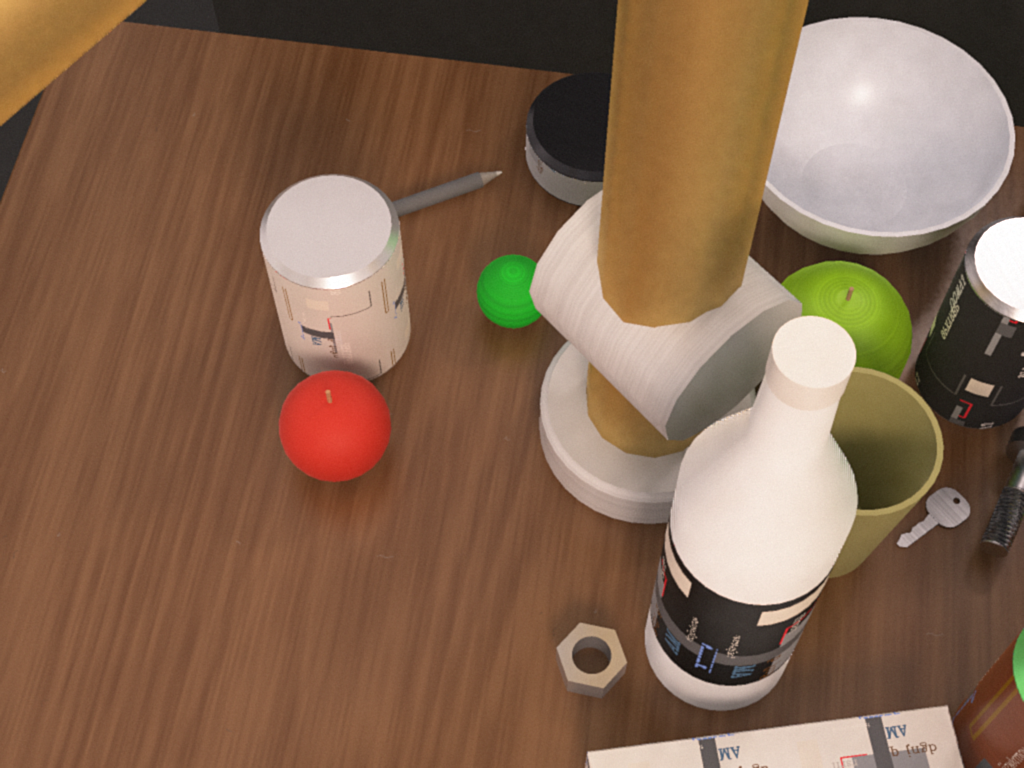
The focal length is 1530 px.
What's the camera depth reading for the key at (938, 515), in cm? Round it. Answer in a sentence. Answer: The camera is 84 centimetres from the key at (938, 515).
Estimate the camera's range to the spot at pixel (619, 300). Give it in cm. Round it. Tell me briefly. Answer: 71 centimetres or so.
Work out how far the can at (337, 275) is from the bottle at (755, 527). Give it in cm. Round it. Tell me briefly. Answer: About 28 centimetres.
